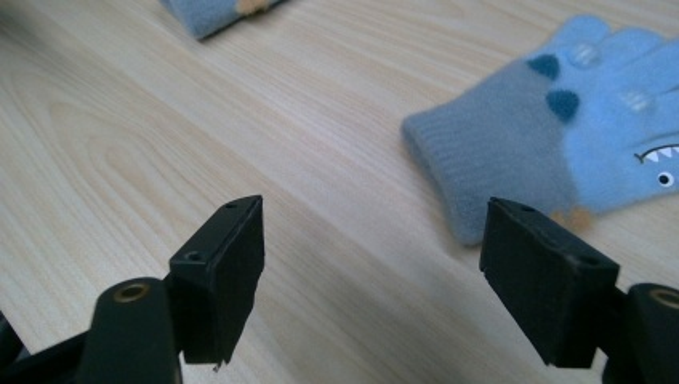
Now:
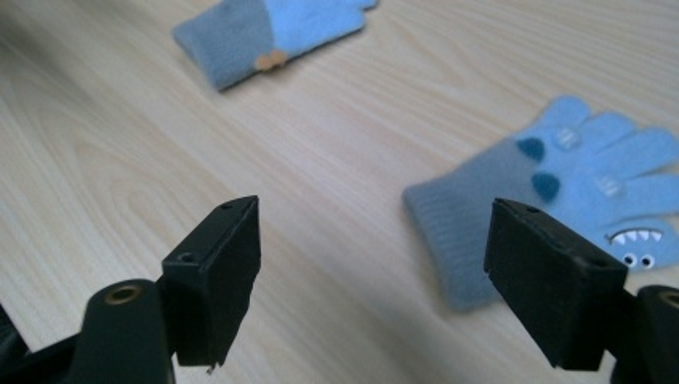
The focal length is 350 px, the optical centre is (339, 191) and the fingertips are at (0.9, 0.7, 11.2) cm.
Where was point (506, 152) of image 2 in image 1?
[516, 73]
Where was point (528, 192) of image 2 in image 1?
[543, 112]
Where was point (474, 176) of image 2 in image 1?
[481, 100]
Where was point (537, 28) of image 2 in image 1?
out of view
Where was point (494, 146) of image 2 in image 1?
[501, 69]
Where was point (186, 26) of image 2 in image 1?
out of view
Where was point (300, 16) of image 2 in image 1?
out of view
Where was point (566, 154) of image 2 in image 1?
[584, 71]
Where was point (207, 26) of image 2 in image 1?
out of view
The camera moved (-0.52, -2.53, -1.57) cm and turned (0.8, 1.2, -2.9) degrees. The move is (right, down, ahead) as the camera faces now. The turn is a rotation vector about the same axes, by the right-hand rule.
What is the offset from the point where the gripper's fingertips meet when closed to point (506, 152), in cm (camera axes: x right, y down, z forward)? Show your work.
In image 1: (516, 73)
Lens distortion: small
Corrected for the turn = (516, 73) rotated by (-0.8, -1.2, 2.9) degrees = (512, 88)
Disparity in y = 88 - 152 = -64 px
Pixels from centre = 88 - 191 = -103 px
Depth = (focal length * move down - pixels from centre * move ahead) / disparity = (350 * (-2.53) - (-103) * (-1.57)) / (-64) = (-885.5 - 161.71) / (-64) = -1047.21 / (-64) = 16.4 cm
Right of the camera = (x - centre x) * depth / focal length = (506 - 339) * 16.4 / 350 = 7.8 cm
Down from the camera = (y - centre y) * depth / focal length = (152 - 191) * 16.4 / 350 = -1.8 cm
Offset = (right, down, depth) - fingertips = (7.8, -1.8, 16.4) - (0.9, 0.7, 11.2) = (6.9, -2.5, 5.2) cm
If I closed now, would that point be between the fingertips? no
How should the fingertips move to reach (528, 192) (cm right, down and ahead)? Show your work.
In image 1: (543, 112)
Lens distortion: small
Corrected for the turn = (543, 112) rotated by (-0.8, -1.2, 2.9) degrees = (536, 128)
Disparity in y = 128 - 192 = -64 px
Pixels from centre = 128 - 191 = -63 px
Depth = (focal length * move down - pixels from centre * move ahead) / disparity = (350 * (-2.53) - (-63) * (-1.57)) / (-64) = (-885.5 - 98.91) / (-64) = -984.41 / (-64) = 15.4 cm
Right of the camera = (x - centre x) * depth / focal length = (528 - 339) * 15.4 / 350 = 8.3 cm
Down from the camera = (y - centre y) * depth / focal length = (192 - 191) * 15.4 / 350 = 0.0 cm
Offset = (right, down, depth) - fingertips = (8.3, 0.0, 15.4) - (0.9, 0.7, 11.2) = (7.4, -0.7, 4.2) cm
If I closed now, would that point be between the fingertips? no
